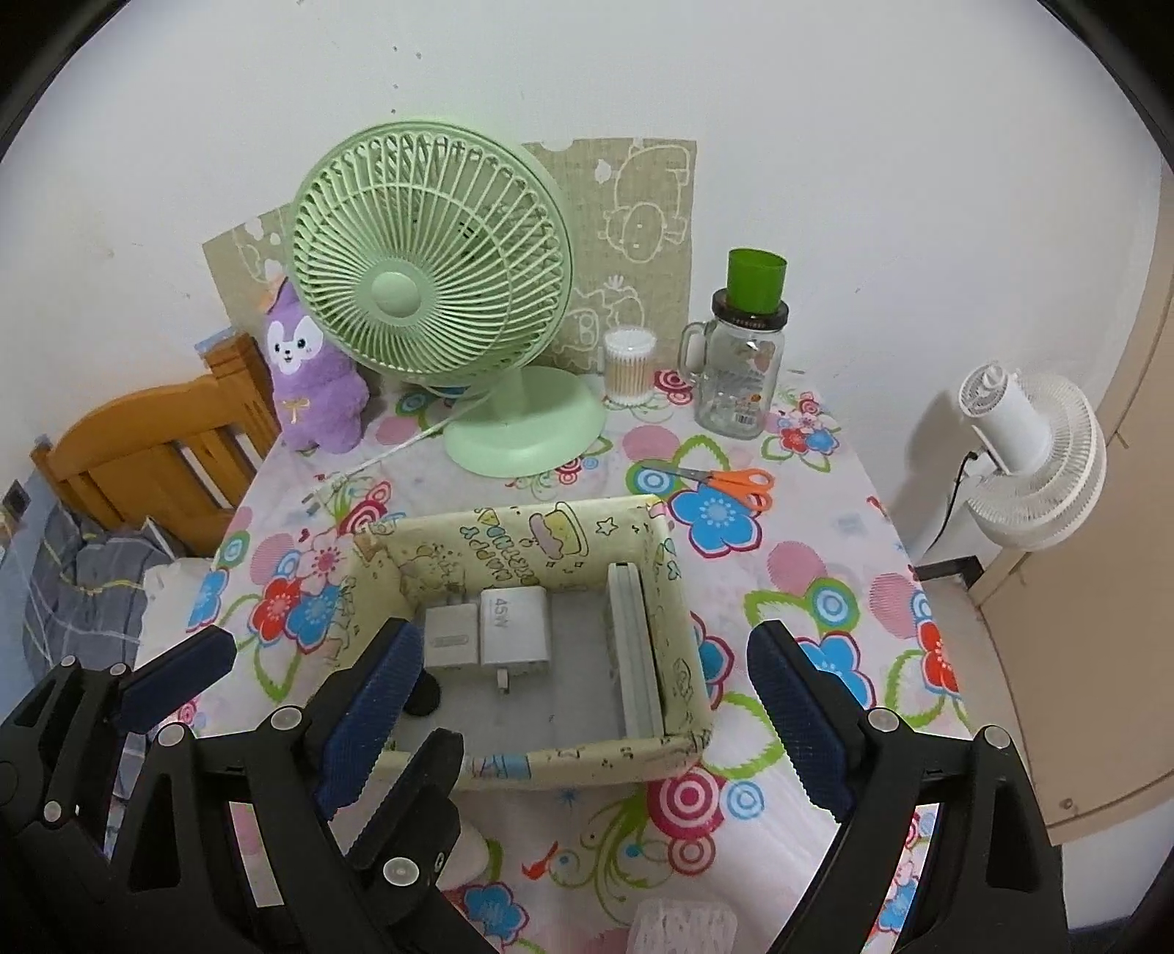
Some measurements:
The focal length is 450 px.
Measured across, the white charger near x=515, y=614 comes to 0.05 metres.
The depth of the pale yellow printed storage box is 0.29 metres.
